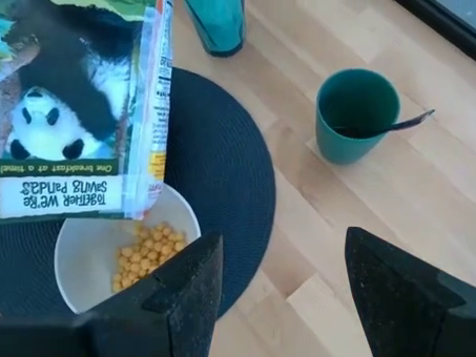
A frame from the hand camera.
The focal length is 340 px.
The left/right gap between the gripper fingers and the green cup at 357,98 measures 10.6 centimeters right.
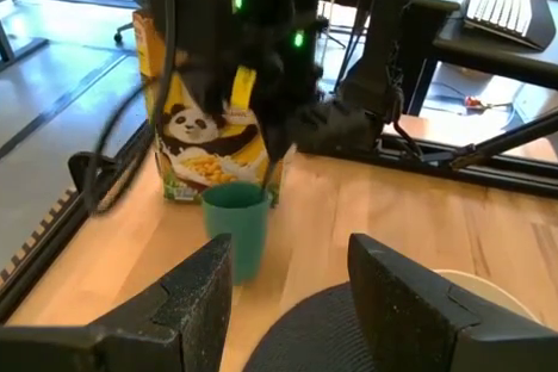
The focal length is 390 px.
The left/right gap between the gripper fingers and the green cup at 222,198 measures 4.9 centimeters left.
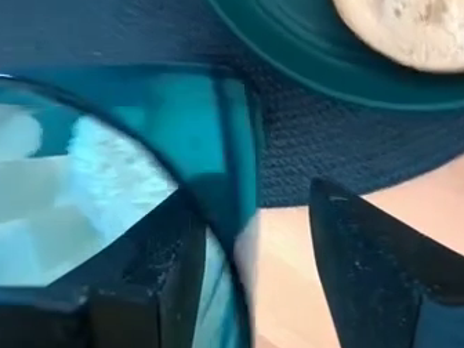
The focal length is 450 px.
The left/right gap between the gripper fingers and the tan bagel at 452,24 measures 8.4 centimeters right.
